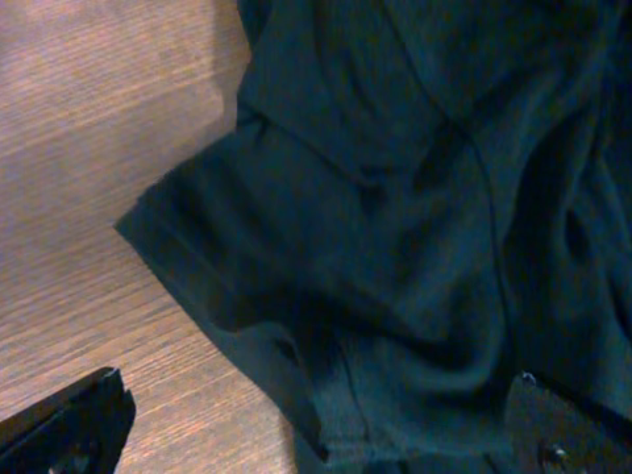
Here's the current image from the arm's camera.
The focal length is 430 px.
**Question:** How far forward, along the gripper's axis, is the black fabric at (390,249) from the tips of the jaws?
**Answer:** 10 centimetres.

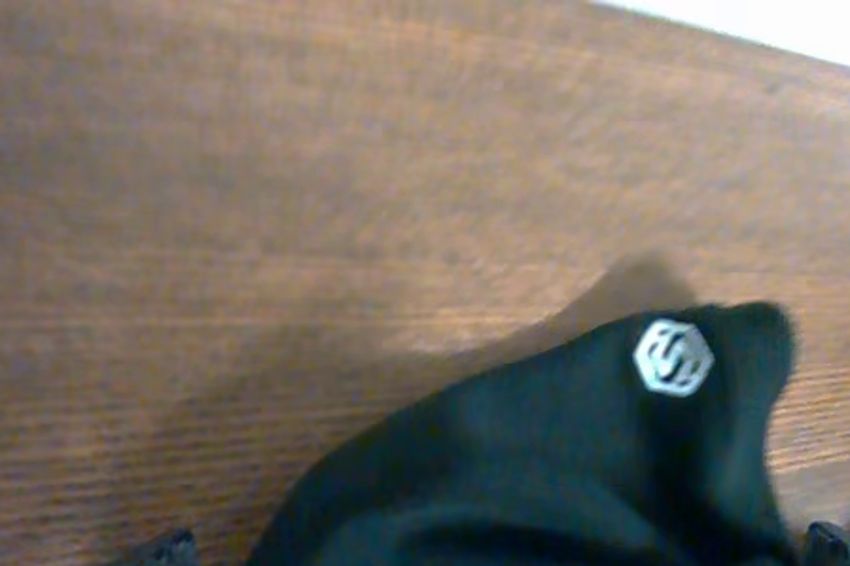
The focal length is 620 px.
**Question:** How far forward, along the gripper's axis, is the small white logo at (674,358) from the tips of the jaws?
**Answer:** 6 centimetres.

